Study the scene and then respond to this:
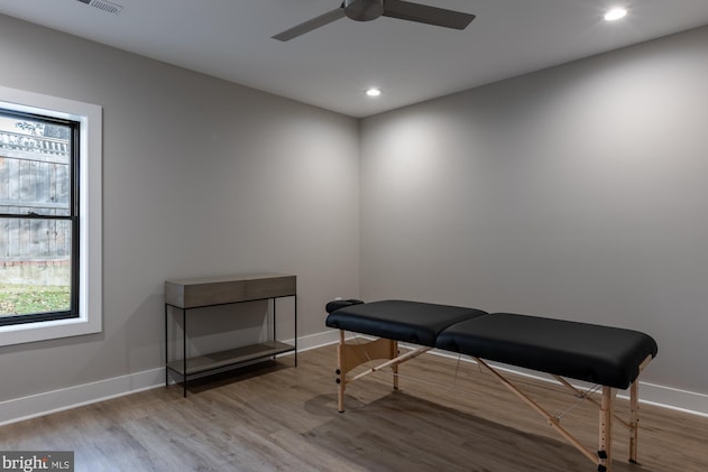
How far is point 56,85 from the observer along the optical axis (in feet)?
8.86

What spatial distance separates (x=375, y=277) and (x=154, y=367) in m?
2.34

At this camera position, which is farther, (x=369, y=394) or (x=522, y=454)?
(x=369, y=394)

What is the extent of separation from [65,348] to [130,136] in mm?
1543

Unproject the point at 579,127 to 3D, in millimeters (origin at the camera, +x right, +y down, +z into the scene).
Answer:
(1731, -835, 3124)

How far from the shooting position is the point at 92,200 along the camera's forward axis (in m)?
2.83

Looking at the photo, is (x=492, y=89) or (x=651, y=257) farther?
(x=492, y=89)

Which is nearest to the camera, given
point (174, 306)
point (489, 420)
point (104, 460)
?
point (104, 460)

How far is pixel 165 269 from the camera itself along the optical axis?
10.5ft

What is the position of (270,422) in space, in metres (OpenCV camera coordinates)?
(-0.52, 1.16, 2.55)

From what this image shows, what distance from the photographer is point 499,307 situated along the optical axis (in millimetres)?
3567

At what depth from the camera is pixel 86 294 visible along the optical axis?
2.82 meters

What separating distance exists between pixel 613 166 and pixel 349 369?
2.41 m

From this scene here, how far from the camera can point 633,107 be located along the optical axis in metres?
2.89

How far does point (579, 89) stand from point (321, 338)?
3.28m

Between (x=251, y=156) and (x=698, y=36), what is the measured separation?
3.42 metres

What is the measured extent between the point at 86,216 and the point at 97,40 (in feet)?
4.02

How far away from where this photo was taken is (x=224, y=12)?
246 centimetres

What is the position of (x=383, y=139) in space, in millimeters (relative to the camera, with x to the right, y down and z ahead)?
(320, -1059, 4478)

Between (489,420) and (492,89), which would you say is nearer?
(489,420)

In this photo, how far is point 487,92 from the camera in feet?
11.9

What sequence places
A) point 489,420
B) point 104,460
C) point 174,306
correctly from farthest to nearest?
1. point 174,306
2. point 489,420
3. point 104,460

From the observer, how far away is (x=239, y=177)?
12.1ft
